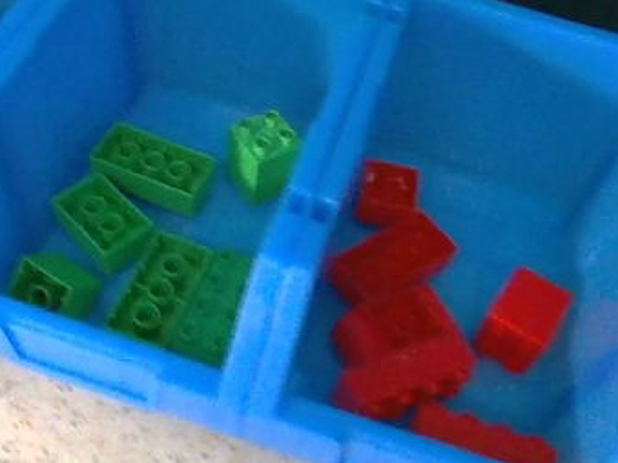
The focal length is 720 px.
In a left-right flipped copy of this picture, which side would the green bricks at pixel (101, 217) be on relative to the red bricks at pixel (411, 257), right or left?
Answer:
Right
Would a coin placed midway between the legos and the red bricks at pixel (411, 257) be on the right of the red bricks at pixel (411, 257) in the photo?
Answer:
No
If the robot grabbed at the view's centre and missed the green bricks at pixel (101, 217), which way should the next attempt move, left or right?
Answer:
Left
Moving sideways, through which edge could the legos leave the frame only after the longer trip: right or left?
Answer:
Right
